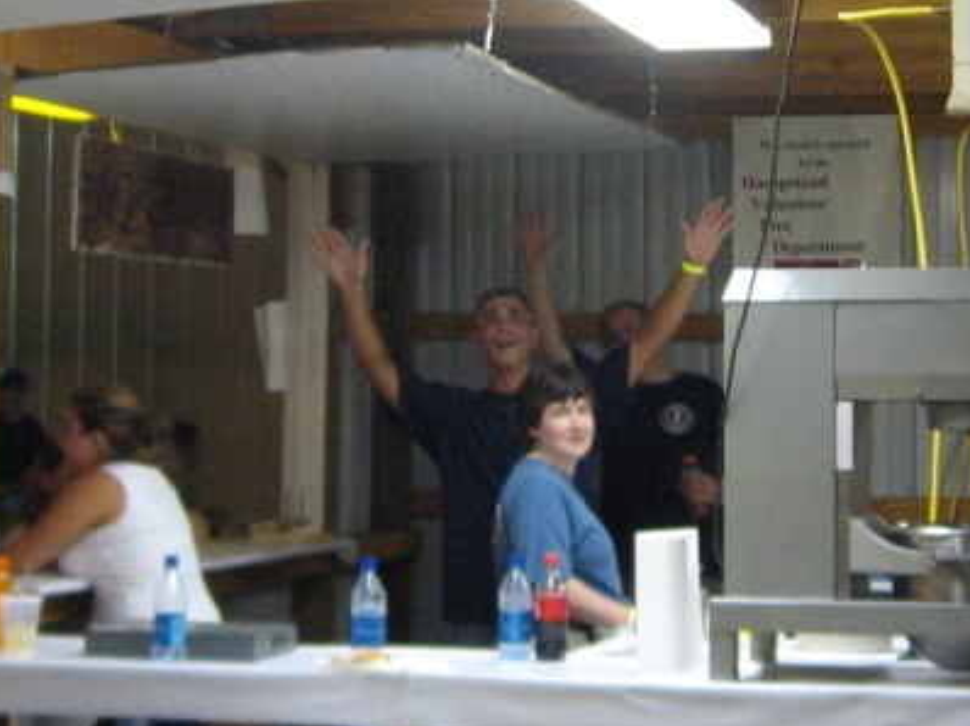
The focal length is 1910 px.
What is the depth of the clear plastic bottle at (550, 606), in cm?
460.2
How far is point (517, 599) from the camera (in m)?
4.637
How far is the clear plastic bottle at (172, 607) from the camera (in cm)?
466.8
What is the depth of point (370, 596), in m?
4.840
